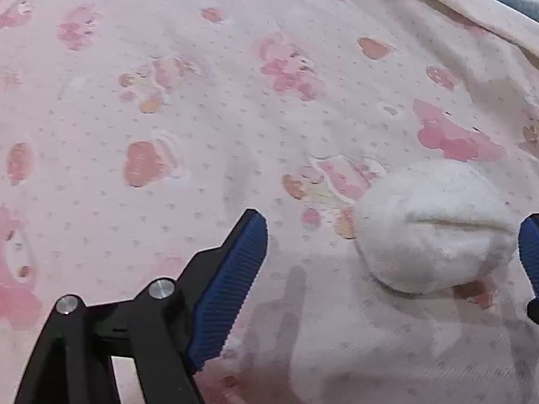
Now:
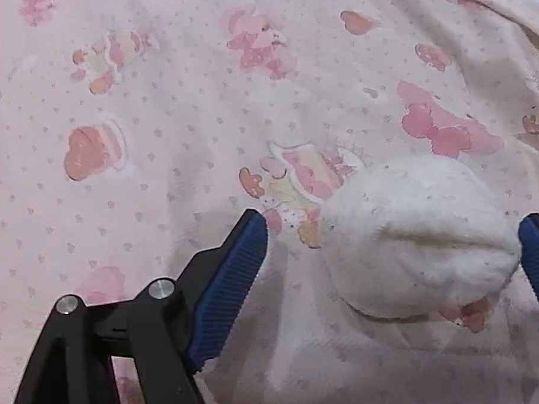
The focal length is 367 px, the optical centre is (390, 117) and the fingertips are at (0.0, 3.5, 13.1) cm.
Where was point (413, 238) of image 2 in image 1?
[433, 221]
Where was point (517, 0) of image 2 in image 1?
[516, 23]
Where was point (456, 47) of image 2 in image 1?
[462, 69]
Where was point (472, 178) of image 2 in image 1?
[479, 177]
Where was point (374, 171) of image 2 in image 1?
[399, 172]
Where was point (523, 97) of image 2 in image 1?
[523, 111]
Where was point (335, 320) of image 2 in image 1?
[367, 296]
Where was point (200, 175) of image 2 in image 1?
[249, 181]
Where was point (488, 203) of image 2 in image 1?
[493, 196]
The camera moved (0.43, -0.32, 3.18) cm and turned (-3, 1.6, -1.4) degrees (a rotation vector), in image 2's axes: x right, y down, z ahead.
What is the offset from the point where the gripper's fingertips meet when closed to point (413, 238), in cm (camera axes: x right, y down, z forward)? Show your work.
Same point in image 1: (433, 221)
Lens distortion: small
With the camera's turn undone = (433, 221) rotated by (3, -1.6, 1.4) degrees = (420, 201)
Disparity in y = 201 - 238 = -37 px
Pixels from centre = 201 - 117 = 84 px
Depth = (focal length × move down - pixels from centre × move ahead) / disparity = (367 × (-0.32) - 84 × 3.18) / (-37) = (-117.44 - 267.12) / (-37) = -384.56 / (-37) = 10.4 cm
Right of the camera = (x - centre x) × depth / focal length = (413 - 390) × 10.4 / 367 = 0.7 cm
Down from the camera = (y - centre y) × depth / focal length = (238 - 117) × 10.4 / 367 = 3.4 cm
Offset = (right, down, depth) - fingertips = (0.7, 3.4, 10.4) - (0.0, 3.5, 13.1) = (0.7, -0.1, -2.7) cm
If I closed now, would that point be between the fingertips? maybe
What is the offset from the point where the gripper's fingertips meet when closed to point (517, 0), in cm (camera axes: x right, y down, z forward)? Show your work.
Same point in image 1: (516, 23)
Lens distortion: too large to triangulate
Estimated depth ≈ 24.9 cm
Right of the camera ≈ 9.4 cm
Down from the camera ≈ -8.7 cm
Offset = (right, down, depth) - fingertips = (9.4, -8.7, 24.9) - (0.0, 3.5, 13.1) = (9.4, -12.2, 11.8) cm
If I closed now, would that point be between the fingertips? no
